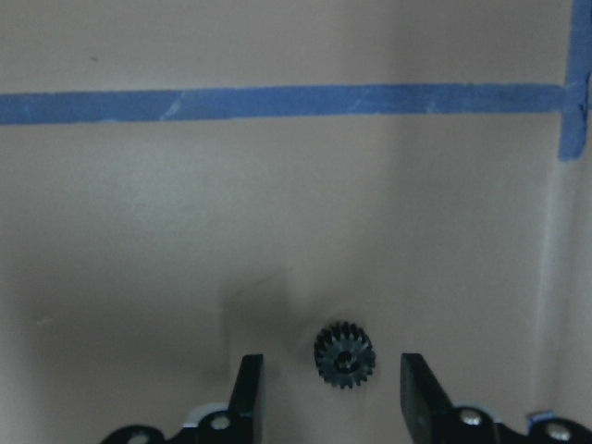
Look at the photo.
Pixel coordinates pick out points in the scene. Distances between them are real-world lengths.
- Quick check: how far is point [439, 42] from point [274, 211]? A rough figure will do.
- Around 0.08 metres, point to point.
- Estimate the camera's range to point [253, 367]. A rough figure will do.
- 0.14 metres or so.
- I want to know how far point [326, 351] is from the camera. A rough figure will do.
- Maybe 0.16 metres.
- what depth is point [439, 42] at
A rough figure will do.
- Close to 0.14 metres.
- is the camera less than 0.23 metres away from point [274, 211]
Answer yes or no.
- yes
